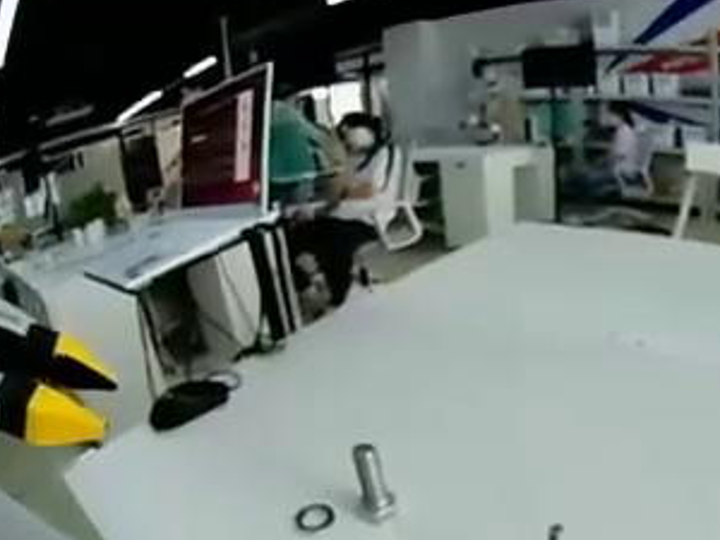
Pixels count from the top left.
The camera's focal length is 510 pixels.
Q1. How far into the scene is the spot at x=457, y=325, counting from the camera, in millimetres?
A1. 713

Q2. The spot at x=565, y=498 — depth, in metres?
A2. 0.348

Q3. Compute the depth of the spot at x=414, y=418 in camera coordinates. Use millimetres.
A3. 503

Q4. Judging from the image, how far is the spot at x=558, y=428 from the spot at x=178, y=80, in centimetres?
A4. 612.8

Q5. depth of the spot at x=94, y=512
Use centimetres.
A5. 43.1

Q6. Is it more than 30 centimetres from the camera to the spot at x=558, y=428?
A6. Yes

